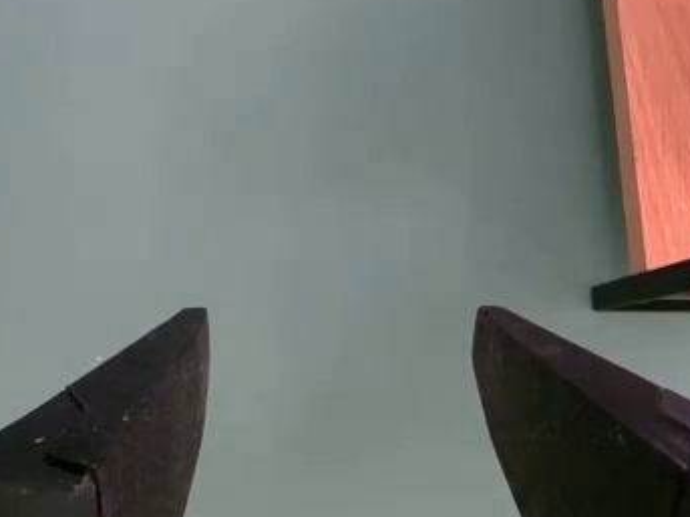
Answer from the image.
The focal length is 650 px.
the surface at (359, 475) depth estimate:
281 mm
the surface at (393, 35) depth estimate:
320 mm
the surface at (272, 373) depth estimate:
286 mm
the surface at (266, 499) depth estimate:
276 mm
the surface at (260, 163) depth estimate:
303 mm
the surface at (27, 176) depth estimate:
292 mm
